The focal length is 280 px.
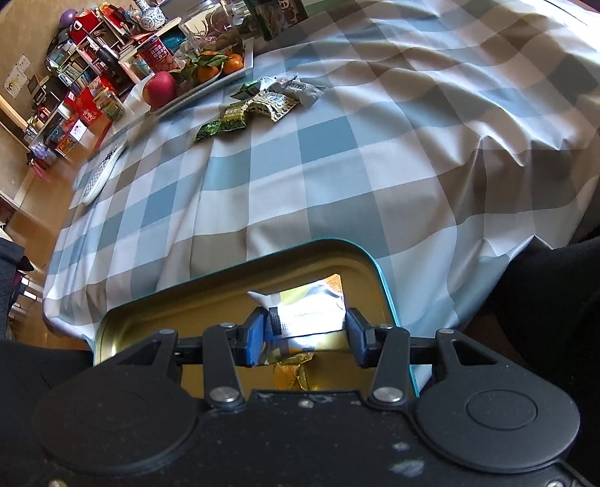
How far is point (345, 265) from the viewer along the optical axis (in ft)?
0.69

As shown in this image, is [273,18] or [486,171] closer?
[486,171]

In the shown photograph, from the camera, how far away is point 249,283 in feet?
0.75

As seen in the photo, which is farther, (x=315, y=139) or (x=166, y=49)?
(x=166, y=49)

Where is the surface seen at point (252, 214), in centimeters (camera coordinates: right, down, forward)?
(-5.7, -3.3, 28.5)

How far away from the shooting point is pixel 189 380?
0.662 ft

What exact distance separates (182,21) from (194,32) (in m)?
0.06

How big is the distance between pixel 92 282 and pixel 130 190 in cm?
17.4

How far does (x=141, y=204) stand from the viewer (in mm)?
376

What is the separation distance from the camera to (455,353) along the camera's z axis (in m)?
0.07

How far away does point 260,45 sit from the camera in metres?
0.53

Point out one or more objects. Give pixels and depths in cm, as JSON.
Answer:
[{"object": "apple", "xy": [160, 90], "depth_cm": 43.1}]

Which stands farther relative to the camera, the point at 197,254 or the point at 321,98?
the point at 321,98

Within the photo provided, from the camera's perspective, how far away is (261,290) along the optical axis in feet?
0.75

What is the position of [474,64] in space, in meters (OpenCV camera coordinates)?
(0.240, -0.262, 0.286)

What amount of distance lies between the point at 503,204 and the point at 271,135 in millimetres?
283

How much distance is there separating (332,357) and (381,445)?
155 mm

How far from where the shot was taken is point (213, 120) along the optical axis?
1.354 feet
